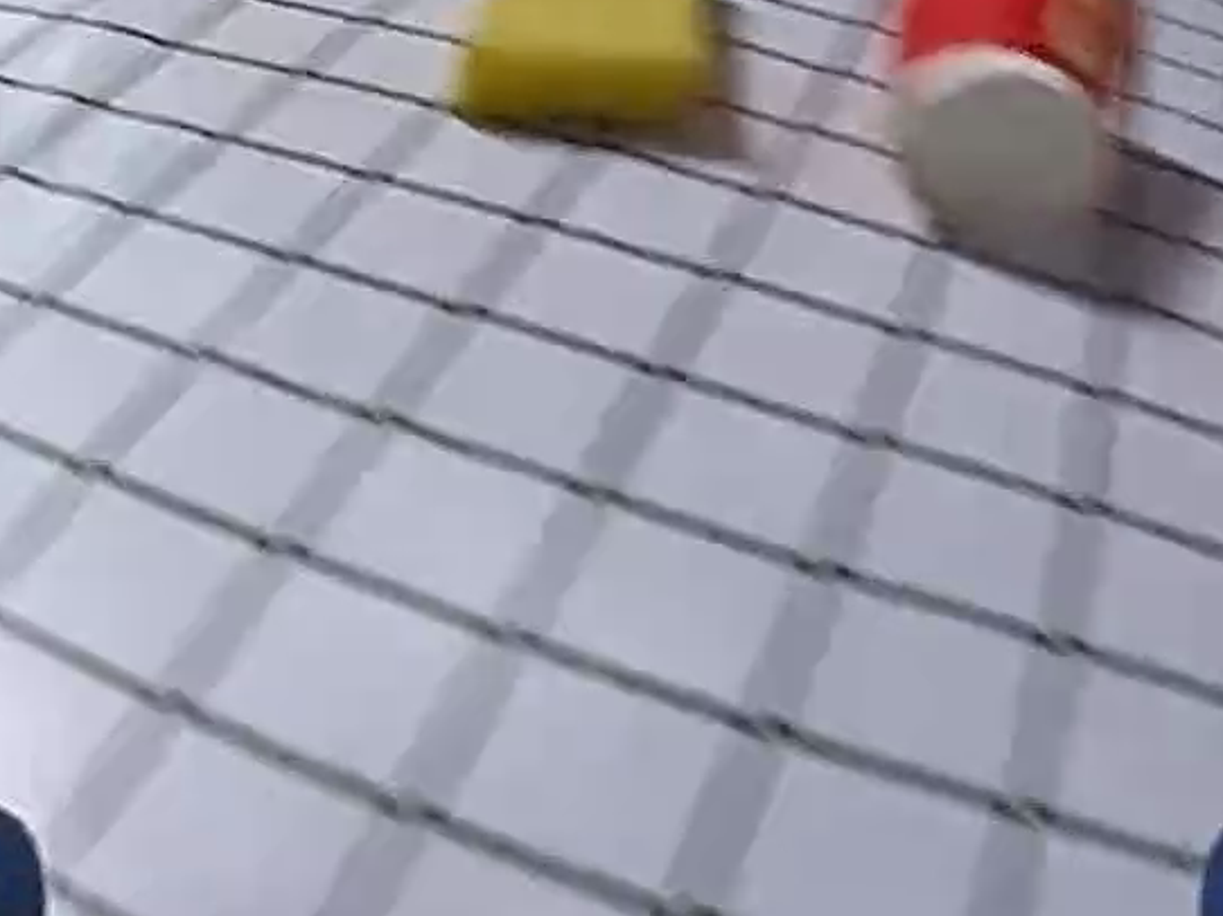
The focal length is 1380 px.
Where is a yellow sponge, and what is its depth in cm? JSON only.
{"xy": [590, 16], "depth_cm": 36.2}
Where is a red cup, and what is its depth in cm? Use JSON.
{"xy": [1018, 80], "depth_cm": 30.4}
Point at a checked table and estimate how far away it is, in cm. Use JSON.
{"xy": [423, 689], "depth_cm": 22.8}
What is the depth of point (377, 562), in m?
0.25
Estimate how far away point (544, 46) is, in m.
0.35
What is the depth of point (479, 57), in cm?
34.8
